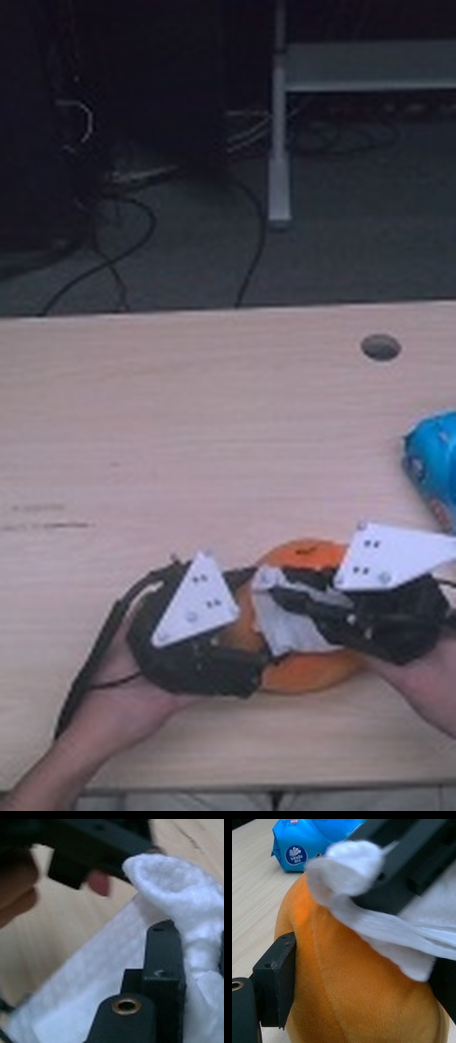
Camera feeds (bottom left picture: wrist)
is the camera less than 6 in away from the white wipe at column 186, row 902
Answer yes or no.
yes

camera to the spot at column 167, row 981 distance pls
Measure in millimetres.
about 74 mm

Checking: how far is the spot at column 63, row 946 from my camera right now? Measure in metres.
about 0.264 m

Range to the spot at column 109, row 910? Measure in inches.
about 11.4 in

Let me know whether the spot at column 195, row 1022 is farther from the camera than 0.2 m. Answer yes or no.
no

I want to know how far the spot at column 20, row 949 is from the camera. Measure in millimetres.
about 263 mm

